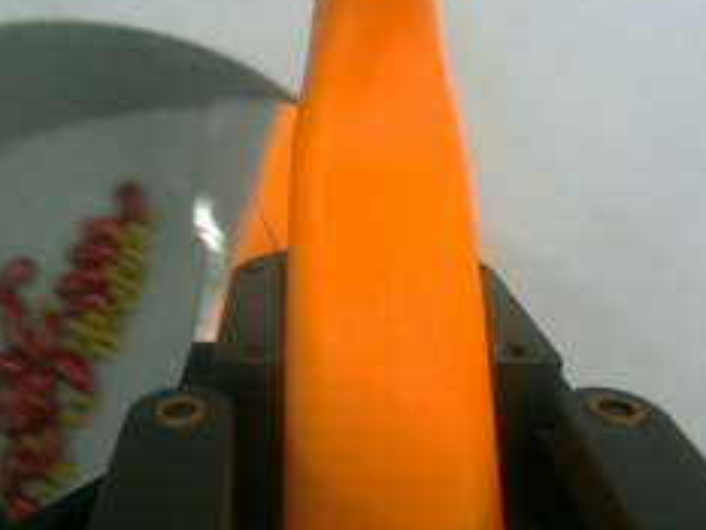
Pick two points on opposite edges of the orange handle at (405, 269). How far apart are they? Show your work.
Actual size: about 2.3 cm
Edges: (289, 269), (477, 269)
Size in the image = 477 - 289 = 188 px
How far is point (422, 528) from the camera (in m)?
0.07
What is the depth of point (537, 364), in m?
0.08
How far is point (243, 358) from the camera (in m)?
0.08
